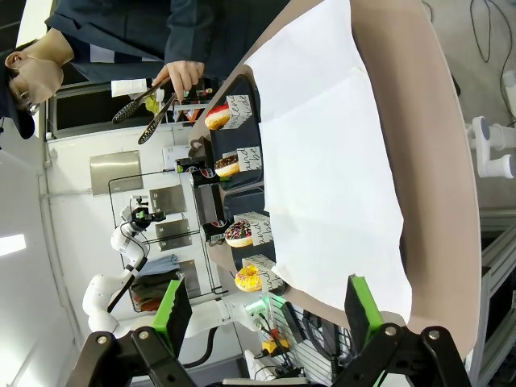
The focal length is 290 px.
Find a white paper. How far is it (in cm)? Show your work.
Location: (250, 156)
Opposite edges: (248, 148), (251, 170)
Size in the image = sqrt((251 - 248)^2 + (170 - 148)^2) = 22 px
True size: about 5.1 cm
Distance = focal length * true size / size in the image = 290 * 5.1 / 22 = 67.2 cm
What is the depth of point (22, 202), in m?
2.885
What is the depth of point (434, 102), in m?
0.261
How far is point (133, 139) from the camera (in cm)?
417.2
